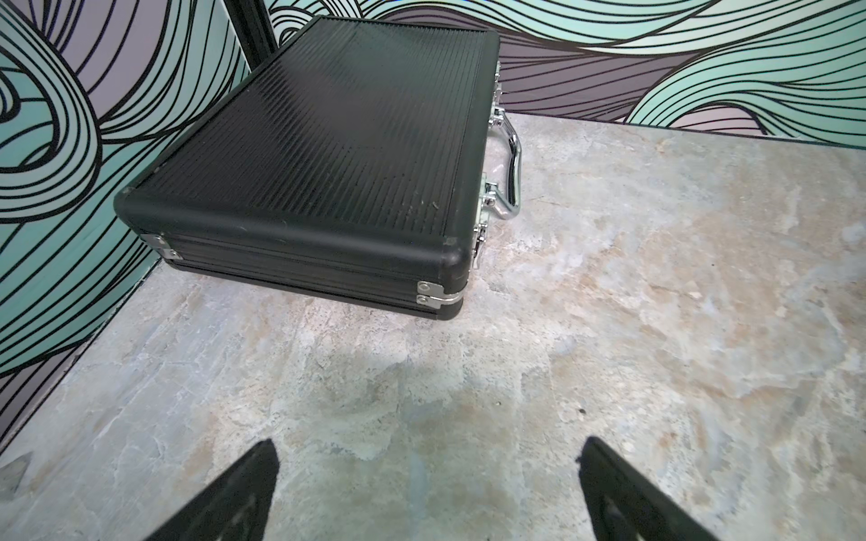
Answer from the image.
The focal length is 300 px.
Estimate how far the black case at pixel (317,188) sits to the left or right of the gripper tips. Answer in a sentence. I'd say 69 millimeters to the left.
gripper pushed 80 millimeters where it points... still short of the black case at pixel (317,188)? yep
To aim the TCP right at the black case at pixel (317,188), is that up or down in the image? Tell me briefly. Up, in the image.
